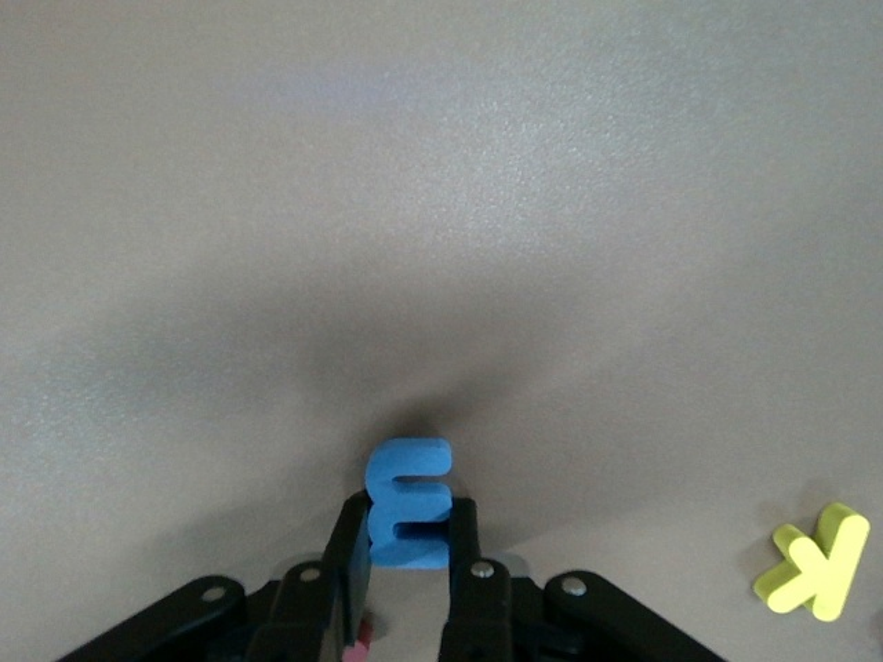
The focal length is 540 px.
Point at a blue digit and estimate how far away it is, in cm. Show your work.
Pixel: (403, 504)
Opposite edges: (409, 439), (409, 567)
Size in the image = 567 - 439 = 128 px
Real size ≈ 3.6 cm
Depth = focal length · real size / size in the image = 540 · 3.6 / 128 = 15.2 cm
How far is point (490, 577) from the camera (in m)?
0.113
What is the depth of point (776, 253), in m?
0.145
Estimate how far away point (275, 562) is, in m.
0.157
